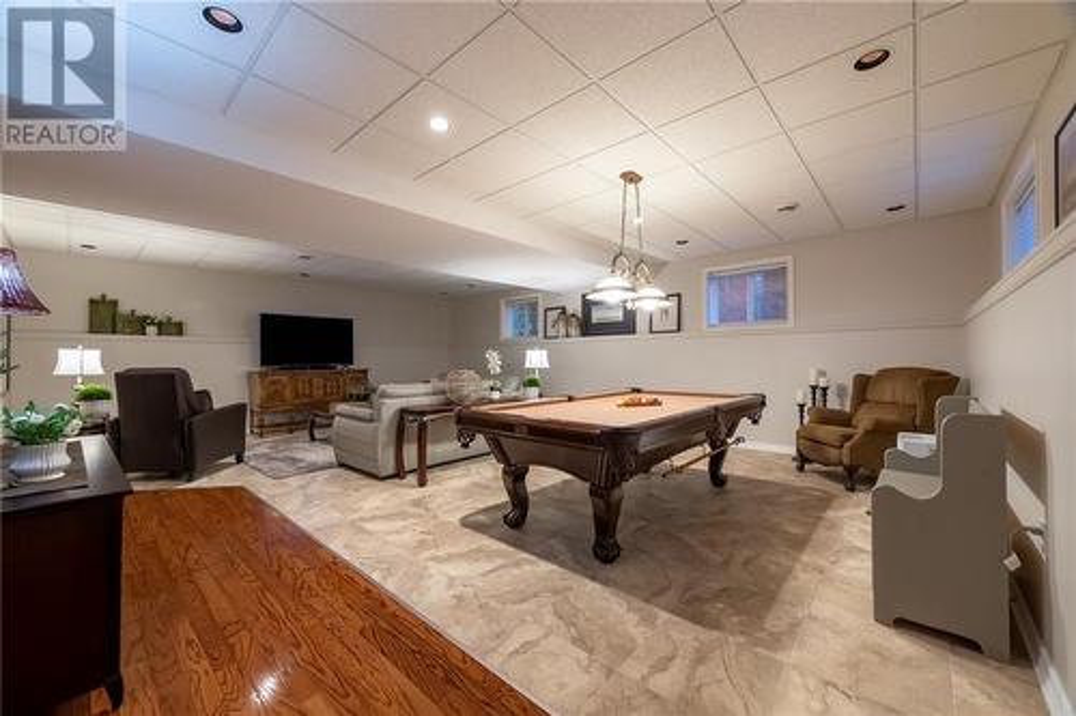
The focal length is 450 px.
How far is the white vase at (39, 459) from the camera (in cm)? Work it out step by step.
Endpoints: (7, 466), (71, 460)
Real span: about 20.9 cm
Apparent span = sqrt((71 - 7)^2 + (466 - 460)^2) = 64 px
Depth = focal length * real span / apparent span = 450 * 20.9 / 64 = 147.0 cm
